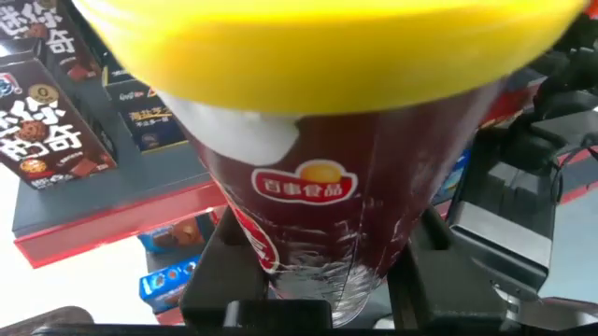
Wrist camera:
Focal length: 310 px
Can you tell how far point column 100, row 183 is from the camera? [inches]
13.4
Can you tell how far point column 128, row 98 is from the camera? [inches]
12.6
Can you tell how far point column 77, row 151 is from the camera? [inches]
12.5
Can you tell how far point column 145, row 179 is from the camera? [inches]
13.7
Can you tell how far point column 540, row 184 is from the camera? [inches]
18.9
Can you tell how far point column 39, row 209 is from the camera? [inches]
12.4
